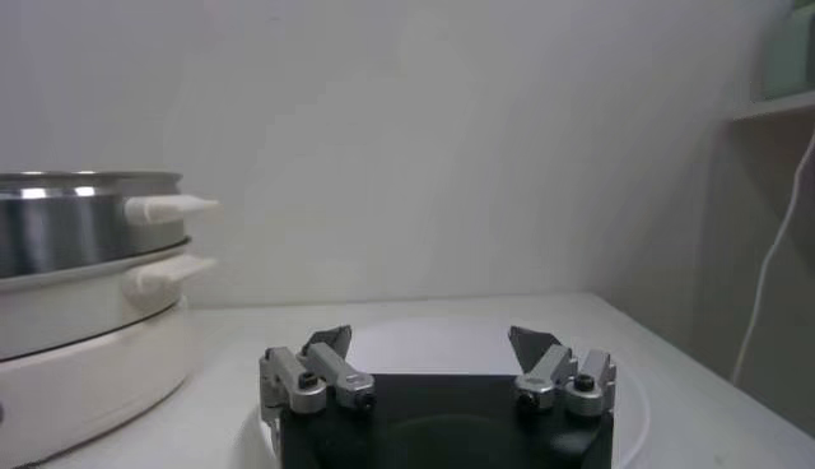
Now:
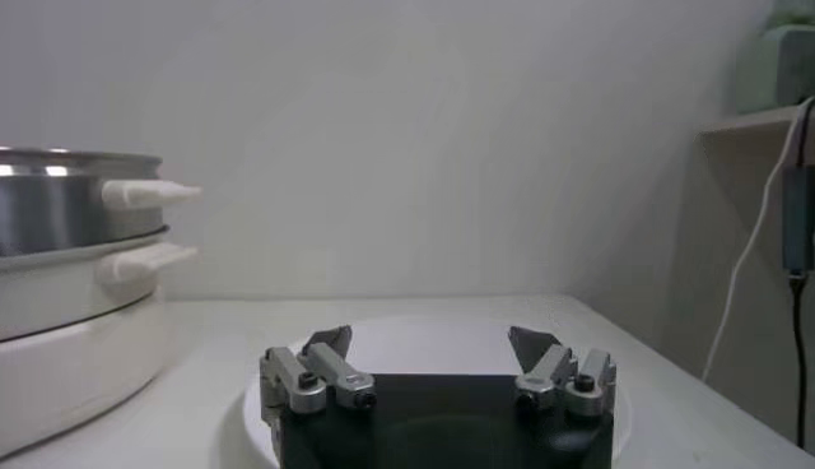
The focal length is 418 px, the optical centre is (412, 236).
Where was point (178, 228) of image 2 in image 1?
[202, 239]
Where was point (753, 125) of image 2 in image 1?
[779, 112]
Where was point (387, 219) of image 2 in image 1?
[403, 223]
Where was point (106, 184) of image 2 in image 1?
[128, 201]
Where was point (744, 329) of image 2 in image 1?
[780, 325]
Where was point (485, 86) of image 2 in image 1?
[497, 86]
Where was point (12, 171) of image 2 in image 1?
[44, 194]
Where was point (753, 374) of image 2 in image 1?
[792, 372]
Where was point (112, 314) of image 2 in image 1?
[138, 324]
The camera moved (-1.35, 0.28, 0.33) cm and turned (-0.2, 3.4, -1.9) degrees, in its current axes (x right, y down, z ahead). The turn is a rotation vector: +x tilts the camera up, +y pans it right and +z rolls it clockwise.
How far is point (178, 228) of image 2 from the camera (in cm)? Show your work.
In image 1: (202, 239)
Lens distortion: small
Without the rotation = (202, 239) rotated by (0.2, -3.4, 1.9) degrees = (170, 230)
Disparity in x = 170 − 178 = -8 px, too small to triangulate
Estimated depth ≈ 67.7 cm
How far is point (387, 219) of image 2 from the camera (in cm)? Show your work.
In image 1: (403, 223)
Lens distortion: small
Without the rotation = (403, 223) rotated by (0.2, -3.4, 1.9) degrees = (379, 221)
Disparity in x = 379 − 387 = -8 px, too small to triangulate
Estimated depth ≈ 69.1 cm
